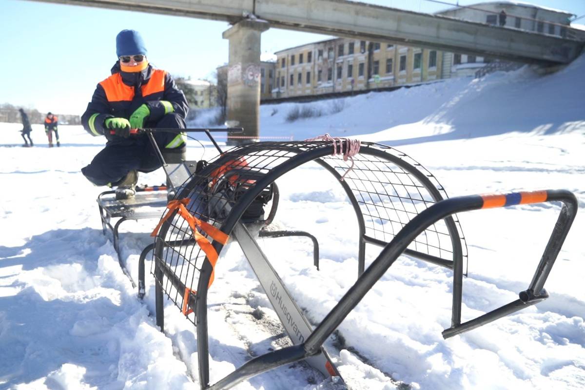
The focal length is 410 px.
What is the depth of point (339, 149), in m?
1.739
